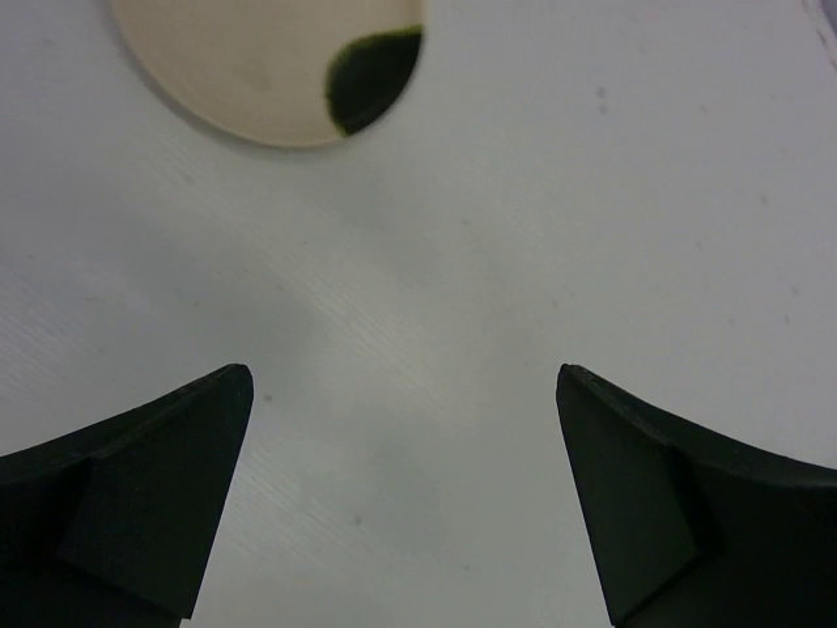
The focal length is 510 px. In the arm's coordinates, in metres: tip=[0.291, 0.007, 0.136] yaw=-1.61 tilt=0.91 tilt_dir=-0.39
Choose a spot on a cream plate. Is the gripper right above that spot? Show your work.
Cream plate: at (249, 66)
Where the gripper would land: (306, 339)
Offset right in the image ≈ -0.028 m
Offset up in the image ≈ 0.139 m
Image right, in the arm's axes = (cos(yaw), sin(yaw)) = (cos(-1.61), sin(-1.61)) = (-0.039, -0.999)
Image up, in the arm's axes = (-sin(yaw), cos(yaw)) = (0.999, -0.039)
Move = offset right · image right + offset up · image up = -0.028 · (-0.039, -0.999) + 0.139 · (0.999, -0.039) = (0.140, 0.023) m
Goal = tip + move = (0.291, 0.007) + (0.140, 0.023) = (0.431, 0.030) m
Distance to move = √(0.140² + 0.023²) = 0.142 m
Lined up (within 0.02 m)? 0.142 ≥ 0.02, so no
